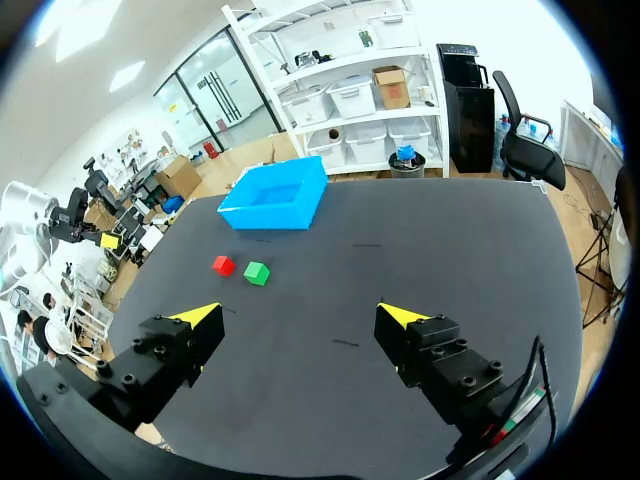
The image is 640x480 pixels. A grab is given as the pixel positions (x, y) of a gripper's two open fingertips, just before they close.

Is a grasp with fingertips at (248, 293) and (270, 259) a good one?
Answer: Yes

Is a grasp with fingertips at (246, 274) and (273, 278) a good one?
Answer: Yes

